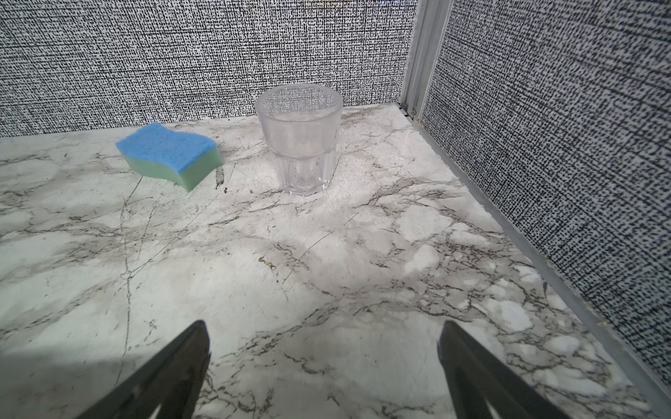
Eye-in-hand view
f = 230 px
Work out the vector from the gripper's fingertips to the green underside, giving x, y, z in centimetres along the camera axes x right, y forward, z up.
(-14.1, 19.0, 9.5)

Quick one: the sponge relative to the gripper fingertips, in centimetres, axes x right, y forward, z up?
(-17.8, 17.4, 10.0)

